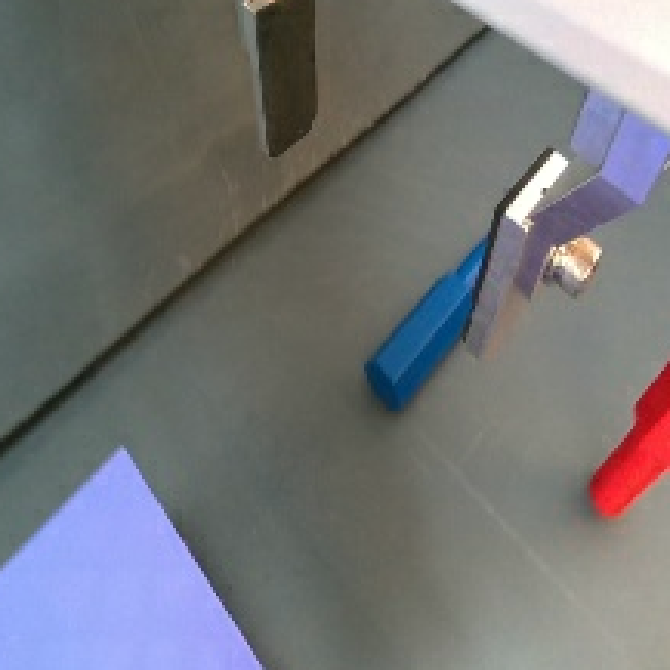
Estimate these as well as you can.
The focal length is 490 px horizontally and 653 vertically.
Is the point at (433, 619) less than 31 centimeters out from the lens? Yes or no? Yes
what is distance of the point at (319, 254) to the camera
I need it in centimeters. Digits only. 26.1
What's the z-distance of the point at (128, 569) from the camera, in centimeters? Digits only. 13.9
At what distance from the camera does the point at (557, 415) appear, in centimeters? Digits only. 22.0
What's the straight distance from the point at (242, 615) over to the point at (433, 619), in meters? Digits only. 0.072
